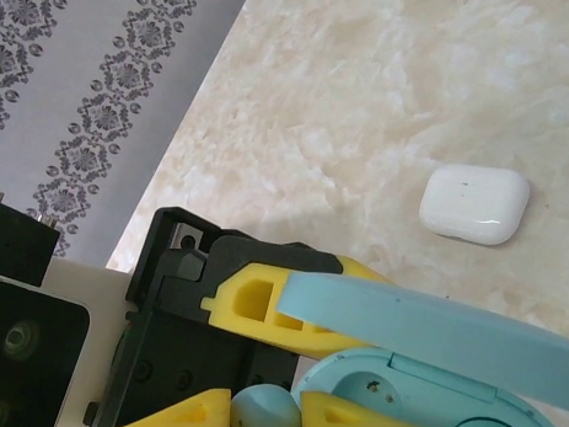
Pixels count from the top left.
Operator: How far into the scene is the small white case @ [472, 203], counting from the camera in meters? Tell me briefly.
Robot: 0.274 m.
Operator: Ignore everything else; how wide is the small white case @ [472, 203] in meters? Tell me briefly.
Robot: Approximately 0.057 m.
